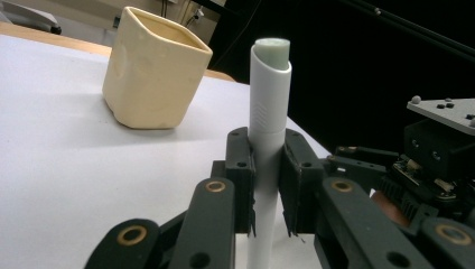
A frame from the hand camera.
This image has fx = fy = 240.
1. Does the cup lie within pixel columns 0 to width / 2?
yes
2. Splitting the image down the middle, would the left piece hold less or more of the cup than the right piece?
more
